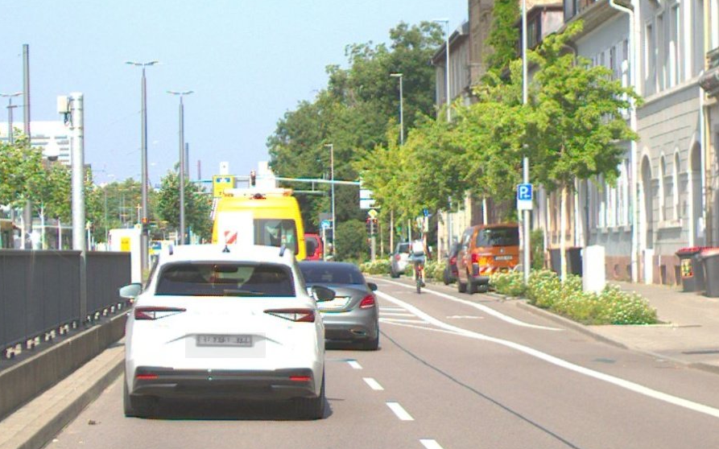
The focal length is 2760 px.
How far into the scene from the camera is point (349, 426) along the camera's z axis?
23846 mm

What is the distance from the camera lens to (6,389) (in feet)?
67.3

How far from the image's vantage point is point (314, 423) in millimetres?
24254

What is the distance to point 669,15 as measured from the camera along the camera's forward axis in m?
79.5

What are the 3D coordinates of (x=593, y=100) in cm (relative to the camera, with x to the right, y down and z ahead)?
(555, -290, 6560)

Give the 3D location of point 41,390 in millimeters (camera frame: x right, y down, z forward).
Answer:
(-2742, 1426, 23738)

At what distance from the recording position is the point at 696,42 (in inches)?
2881

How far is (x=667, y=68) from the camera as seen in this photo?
79987 mm

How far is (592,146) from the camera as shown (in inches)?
2570

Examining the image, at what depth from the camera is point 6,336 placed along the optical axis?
890 inches

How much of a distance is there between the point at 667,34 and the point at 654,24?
1.15 meters

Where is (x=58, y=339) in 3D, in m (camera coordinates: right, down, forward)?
(-3.21, 1.23, 29.37)

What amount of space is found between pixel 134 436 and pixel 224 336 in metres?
1.95

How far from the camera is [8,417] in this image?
20637 mm

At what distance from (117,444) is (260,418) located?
361 centimetres
